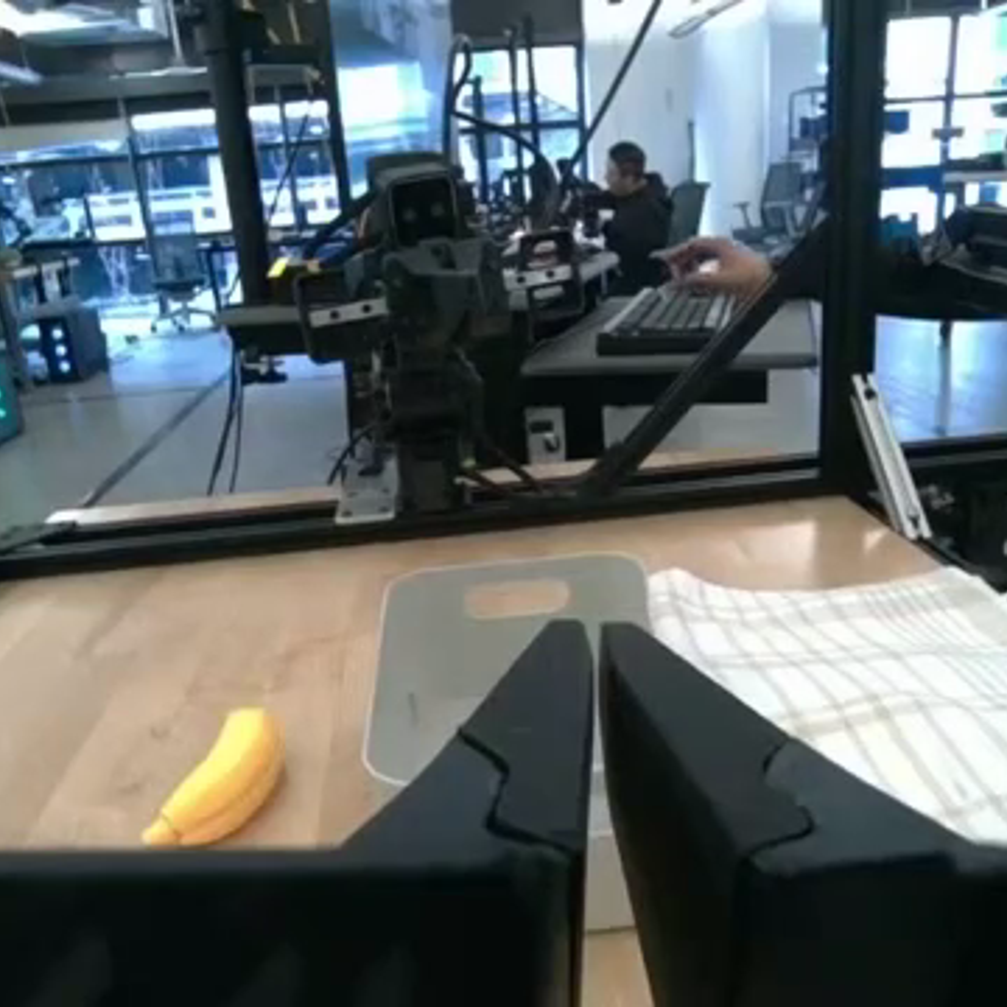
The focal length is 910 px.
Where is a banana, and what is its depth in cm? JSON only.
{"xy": [219, 795], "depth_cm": 41.0}
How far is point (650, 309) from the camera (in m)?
1.254
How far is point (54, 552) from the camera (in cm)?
74.5
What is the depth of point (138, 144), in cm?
463.0
